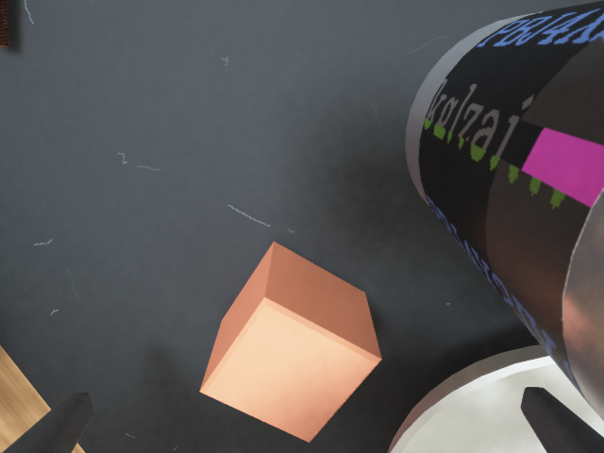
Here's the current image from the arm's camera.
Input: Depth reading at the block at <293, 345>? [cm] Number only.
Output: 9.9
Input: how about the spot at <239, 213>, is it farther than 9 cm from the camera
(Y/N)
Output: Y
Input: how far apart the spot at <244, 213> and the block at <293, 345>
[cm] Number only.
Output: 4.2
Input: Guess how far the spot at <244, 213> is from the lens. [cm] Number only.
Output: 12.2
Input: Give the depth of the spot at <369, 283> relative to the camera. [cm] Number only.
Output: 13.0
